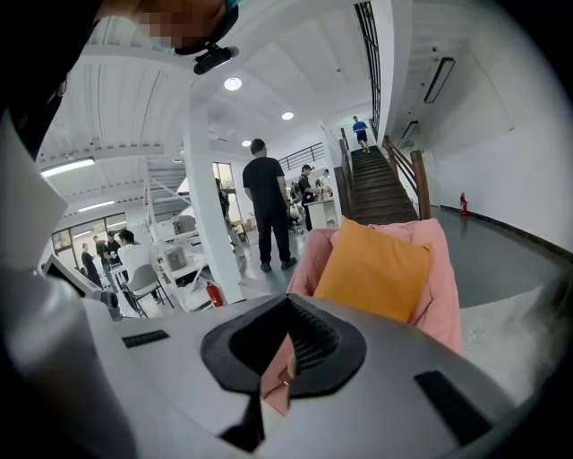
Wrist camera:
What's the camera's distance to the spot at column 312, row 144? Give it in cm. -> 566.8 centimeters
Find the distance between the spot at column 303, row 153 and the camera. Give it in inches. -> 236.3 inches
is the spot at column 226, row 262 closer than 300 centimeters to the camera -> Yes
